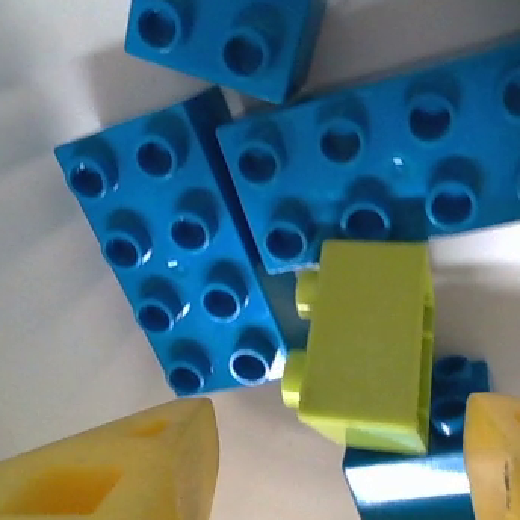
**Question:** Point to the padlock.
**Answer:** I can't tell, because I don't see any padlock.

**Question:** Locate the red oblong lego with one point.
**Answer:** I don't see any red oblong lego in this image.

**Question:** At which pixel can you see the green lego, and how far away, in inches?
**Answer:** [365, 342], 4 inches

